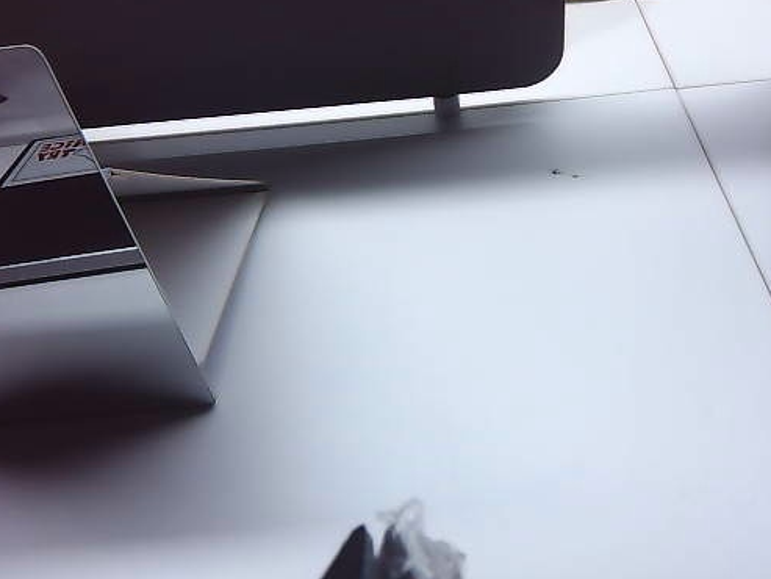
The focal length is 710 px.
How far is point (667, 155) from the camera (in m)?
0.57
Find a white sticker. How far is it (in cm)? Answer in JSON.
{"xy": [53, 157], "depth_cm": 32.2}
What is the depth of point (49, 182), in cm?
32.9
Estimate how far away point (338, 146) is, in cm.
63.2
